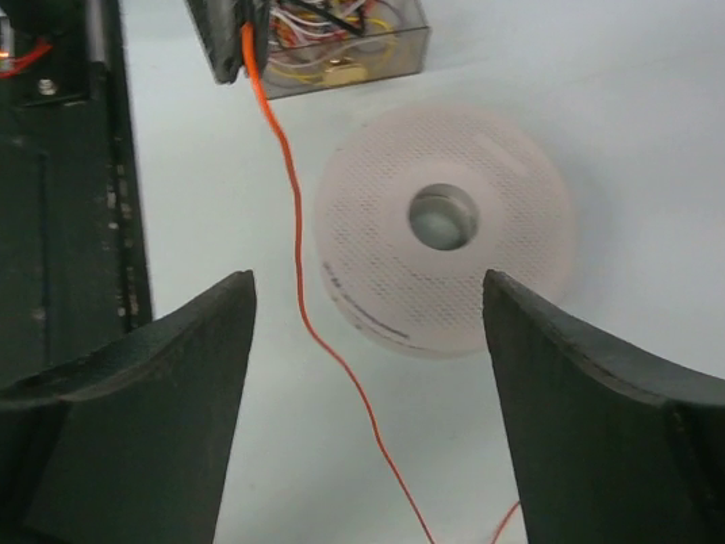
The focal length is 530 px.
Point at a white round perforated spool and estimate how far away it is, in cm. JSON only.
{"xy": [410, 294], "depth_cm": 37.9}
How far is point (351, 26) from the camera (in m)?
0.470
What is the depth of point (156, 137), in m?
0.487
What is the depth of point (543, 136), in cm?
50.4
